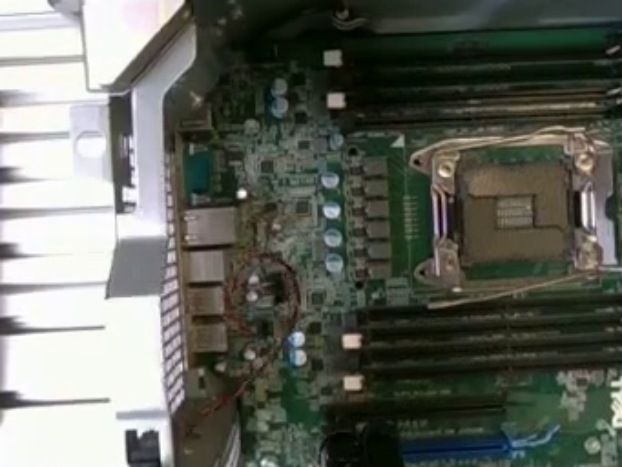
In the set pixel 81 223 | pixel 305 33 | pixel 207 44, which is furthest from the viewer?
pixel 81 223

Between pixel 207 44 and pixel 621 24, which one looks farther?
pixel 621 24

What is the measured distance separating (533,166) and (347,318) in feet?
0.394

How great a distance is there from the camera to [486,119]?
1.175 ft

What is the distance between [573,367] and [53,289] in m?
0.270

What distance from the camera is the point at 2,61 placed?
372 millimetres

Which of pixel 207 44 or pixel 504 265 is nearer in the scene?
pixel 207 44

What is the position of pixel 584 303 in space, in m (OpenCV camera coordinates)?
(0.137, 0.035, 0.359)

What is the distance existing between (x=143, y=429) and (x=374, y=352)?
0.167 meters

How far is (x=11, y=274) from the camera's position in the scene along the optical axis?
375 mm

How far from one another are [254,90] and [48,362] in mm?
178

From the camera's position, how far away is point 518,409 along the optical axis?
0.363 metres

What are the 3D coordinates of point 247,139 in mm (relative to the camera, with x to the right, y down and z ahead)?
(-32, -47, 359)

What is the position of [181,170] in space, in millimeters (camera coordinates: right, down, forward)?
(-62, -30, 342)

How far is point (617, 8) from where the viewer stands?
1.086ft

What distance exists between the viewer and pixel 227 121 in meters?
0.358

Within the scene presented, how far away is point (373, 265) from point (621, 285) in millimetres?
126

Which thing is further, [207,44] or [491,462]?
[491,462]

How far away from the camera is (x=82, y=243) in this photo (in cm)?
37.4

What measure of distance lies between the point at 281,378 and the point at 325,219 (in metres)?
0.083

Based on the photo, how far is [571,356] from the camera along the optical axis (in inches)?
14.12

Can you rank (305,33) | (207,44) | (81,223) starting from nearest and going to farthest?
(207,44), (305,33), (81,223)

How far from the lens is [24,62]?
372mm
